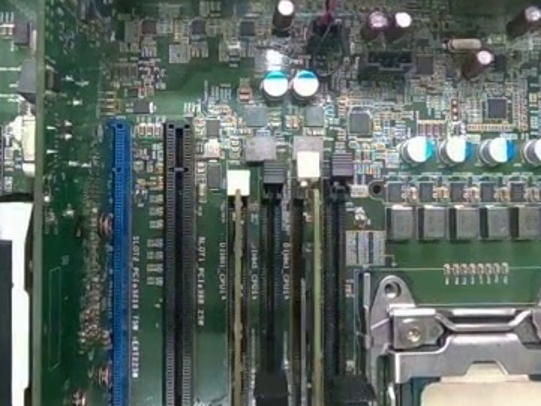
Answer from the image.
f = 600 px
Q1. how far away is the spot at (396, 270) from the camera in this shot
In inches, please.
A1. 7.6 inches.

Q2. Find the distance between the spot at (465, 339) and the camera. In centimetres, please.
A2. 18.8 centimetres.

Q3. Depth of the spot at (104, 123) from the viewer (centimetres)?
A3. Close to 16.5 centimetres.

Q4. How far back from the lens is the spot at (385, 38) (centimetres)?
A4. 19.0 centimetres or so.

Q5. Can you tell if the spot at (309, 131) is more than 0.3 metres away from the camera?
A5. No

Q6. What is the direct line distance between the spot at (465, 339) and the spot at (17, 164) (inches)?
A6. They're about 6.0 inches apart.

